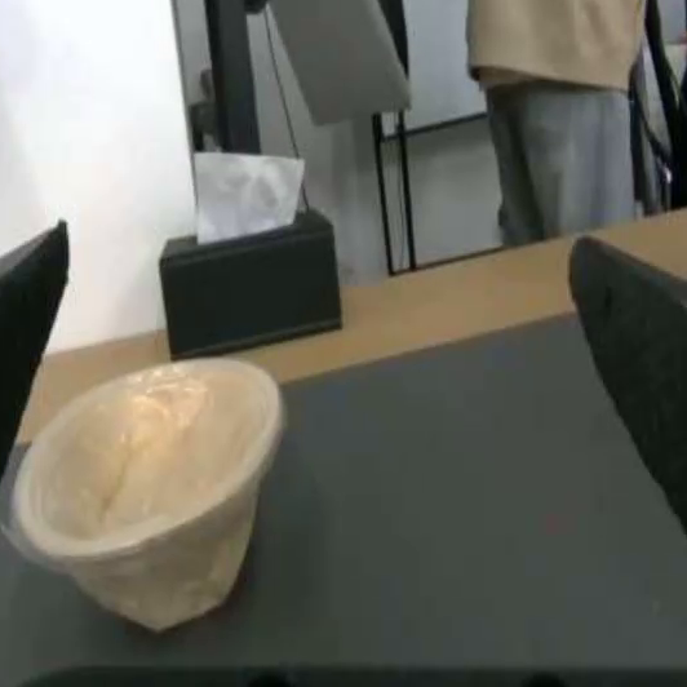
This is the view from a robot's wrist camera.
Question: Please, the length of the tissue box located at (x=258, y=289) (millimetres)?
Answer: around 196mm

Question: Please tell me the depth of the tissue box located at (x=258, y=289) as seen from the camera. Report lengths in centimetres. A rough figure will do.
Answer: around 71cm

